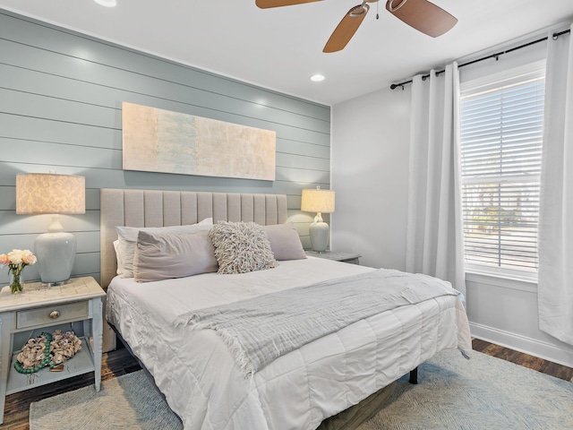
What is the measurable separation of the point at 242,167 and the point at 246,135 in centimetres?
35

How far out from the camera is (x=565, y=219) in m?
2.38

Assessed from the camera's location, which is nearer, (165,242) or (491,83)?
(165,242)

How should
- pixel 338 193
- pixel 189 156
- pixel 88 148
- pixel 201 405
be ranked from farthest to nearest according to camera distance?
pixel 338 193 → pixel 189 156 → pixel 88 148 → pixel 201 405

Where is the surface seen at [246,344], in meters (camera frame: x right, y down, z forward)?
(-0.15, 0.48, 1.20)

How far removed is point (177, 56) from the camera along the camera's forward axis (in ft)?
9.67

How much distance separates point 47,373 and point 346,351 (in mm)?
1855

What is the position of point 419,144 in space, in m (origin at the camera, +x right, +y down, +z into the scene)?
(1.39, -0.73, 3.34)

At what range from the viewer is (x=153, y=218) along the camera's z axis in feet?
9.23

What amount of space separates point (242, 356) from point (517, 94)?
3.09 metres

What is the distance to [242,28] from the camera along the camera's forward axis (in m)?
2.48

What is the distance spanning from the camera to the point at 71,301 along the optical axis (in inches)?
76.9

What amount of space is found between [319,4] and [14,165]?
241 centimetres

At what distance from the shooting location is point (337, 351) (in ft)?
4.52

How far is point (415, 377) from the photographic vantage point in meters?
2.14

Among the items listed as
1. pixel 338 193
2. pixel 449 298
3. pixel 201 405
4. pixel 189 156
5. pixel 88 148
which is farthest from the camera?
pixel 338 193

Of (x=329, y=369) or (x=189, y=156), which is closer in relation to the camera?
(x=329, y=369)

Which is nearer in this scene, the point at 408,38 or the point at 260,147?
the point at 408,38

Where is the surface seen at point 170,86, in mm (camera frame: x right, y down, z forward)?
(-1077, -1193, 2975)

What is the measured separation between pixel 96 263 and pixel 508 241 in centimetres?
351

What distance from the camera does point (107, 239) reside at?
2590mm

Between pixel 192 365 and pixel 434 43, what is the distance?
2982mm

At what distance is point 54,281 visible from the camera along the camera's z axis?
217 cm
